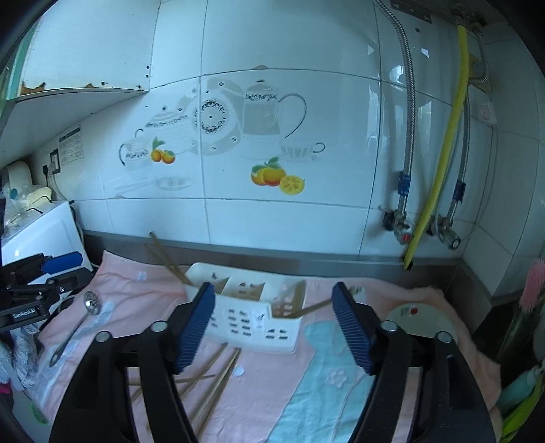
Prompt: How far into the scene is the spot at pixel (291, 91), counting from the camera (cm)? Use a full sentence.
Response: The distance from the camera to the spot at pixel (291, 91) is 30.0 cm.

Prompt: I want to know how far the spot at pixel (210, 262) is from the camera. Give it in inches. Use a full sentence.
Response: In camera coordinates, the spot at pixel (210, 262) has a depth of 17.9 in.

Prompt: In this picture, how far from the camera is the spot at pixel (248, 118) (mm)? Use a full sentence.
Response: From where the picture was taken, the spot at pixel (248, 118) is about 331 mm away.

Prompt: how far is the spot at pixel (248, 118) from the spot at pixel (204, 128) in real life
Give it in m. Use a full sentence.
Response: The vector from the spot at pixel (204, 128) to the spot at pixel (248, 118) has a length of 0.086 m.

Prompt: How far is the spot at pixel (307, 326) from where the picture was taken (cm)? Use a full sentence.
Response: From where the picture was taken, the spot at pixel (307, 326) is about 39.9 cm away.

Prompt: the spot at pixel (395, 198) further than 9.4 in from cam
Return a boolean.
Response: true

